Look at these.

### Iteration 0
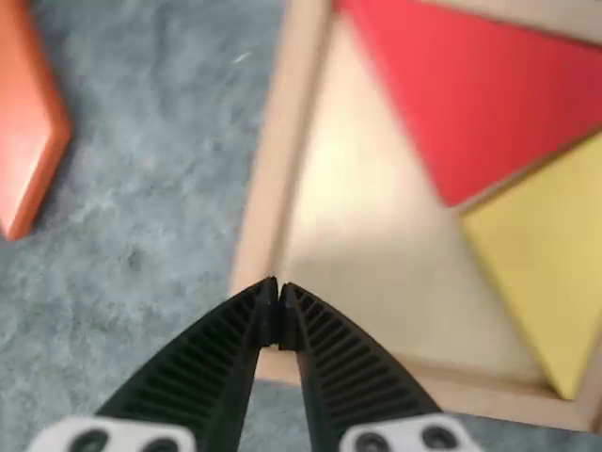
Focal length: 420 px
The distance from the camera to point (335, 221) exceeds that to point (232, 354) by 1.3 inches.

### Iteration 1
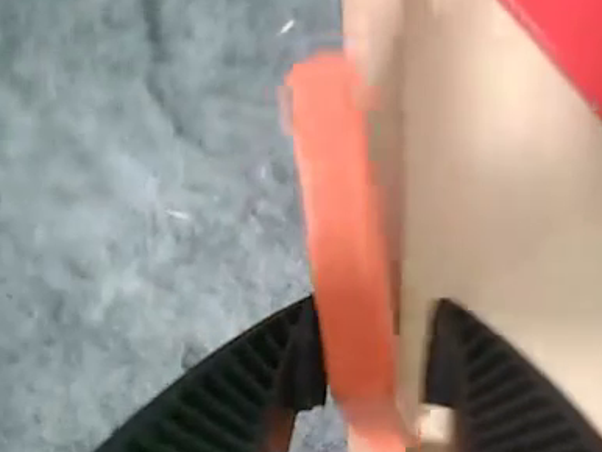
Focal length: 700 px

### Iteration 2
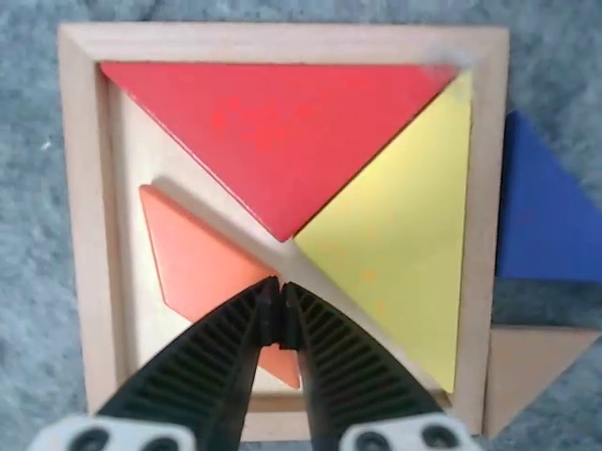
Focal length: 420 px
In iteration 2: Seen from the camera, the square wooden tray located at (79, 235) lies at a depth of 4.8 inches.
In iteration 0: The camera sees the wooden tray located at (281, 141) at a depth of 4.7 inches.

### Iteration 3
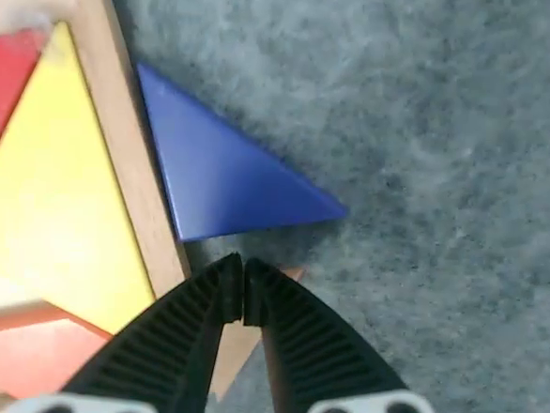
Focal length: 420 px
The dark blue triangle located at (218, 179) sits 4.5 inches from the camera.
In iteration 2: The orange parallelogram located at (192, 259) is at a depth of 5.0 inches.
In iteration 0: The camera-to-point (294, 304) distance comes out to 4.5 inches.
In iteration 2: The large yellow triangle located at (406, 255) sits 4.9 inches from the camera.
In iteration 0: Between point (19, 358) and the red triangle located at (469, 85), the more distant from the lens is point (19, 358).
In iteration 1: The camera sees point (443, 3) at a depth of 4.5 inches.
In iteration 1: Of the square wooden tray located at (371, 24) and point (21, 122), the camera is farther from point (21, 122).
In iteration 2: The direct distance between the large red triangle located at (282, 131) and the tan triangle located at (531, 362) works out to 4.2 inches.
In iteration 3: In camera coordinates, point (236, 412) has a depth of 5.6 inches.
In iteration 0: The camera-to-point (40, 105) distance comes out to 4.5 inches.
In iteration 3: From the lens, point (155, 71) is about 4.3 inches away.
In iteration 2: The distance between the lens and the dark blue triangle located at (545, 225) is 4.9 inches.
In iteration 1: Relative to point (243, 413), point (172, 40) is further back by 1.1 inches.
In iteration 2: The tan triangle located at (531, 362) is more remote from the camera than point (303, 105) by 0.8 inches.
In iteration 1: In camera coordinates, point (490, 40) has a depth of 4.5 inches.
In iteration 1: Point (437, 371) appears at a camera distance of 4.4 inches.
